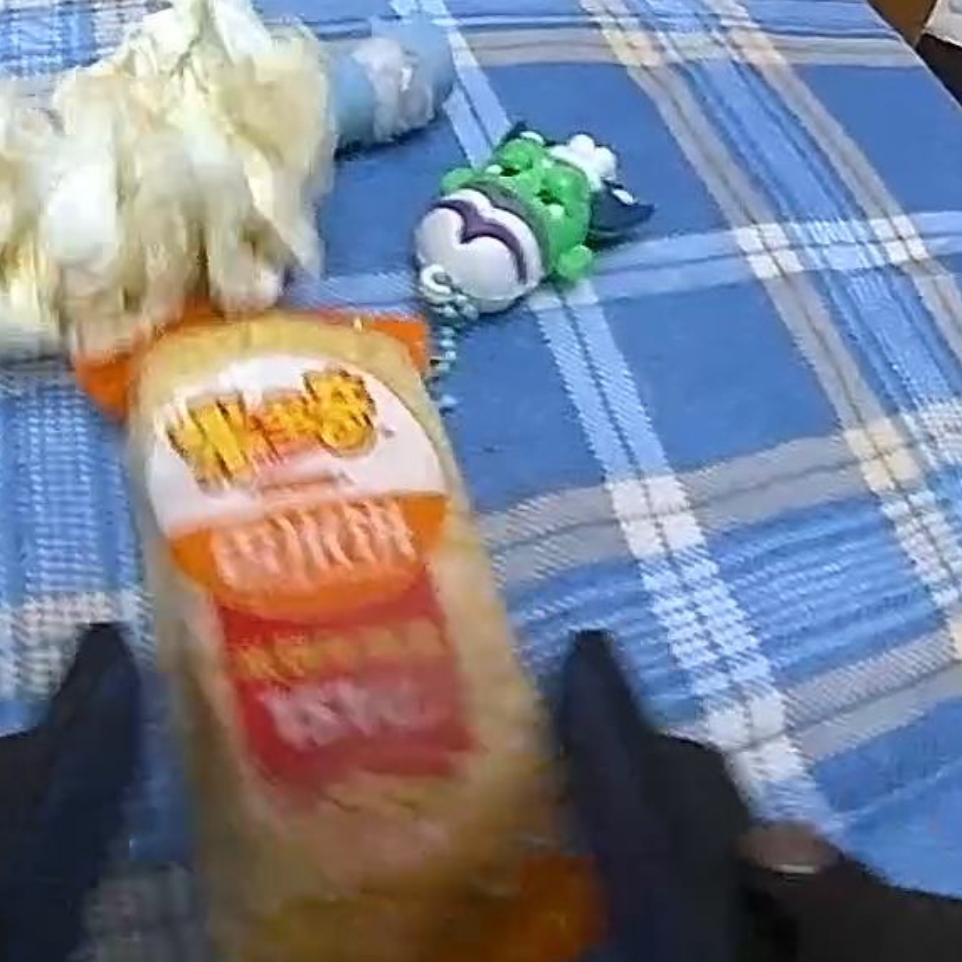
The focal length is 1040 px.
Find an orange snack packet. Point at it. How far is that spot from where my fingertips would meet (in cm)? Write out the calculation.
Where the fingertips would meet: pixel (357, 657), depth ≈ 13.1 cm
Orange snack packet: pixel (394, 902), depth ≈ 9.6 cm
Ahead = object depth − fingertip depth = 9.6 − 13.1 = -3.5 cm
Right of the fingertips ≈ 0.4 cm
Down from the fingertips ≈ 1.8 cm
Straight-line distance = √(ahead² + right² + down²) = √((-3.5)² + 0.4² + 1.8²) = 4.0 cm
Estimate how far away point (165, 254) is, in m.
0.126
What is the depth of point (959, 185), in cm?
21.3
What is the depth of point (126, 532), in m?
0.138
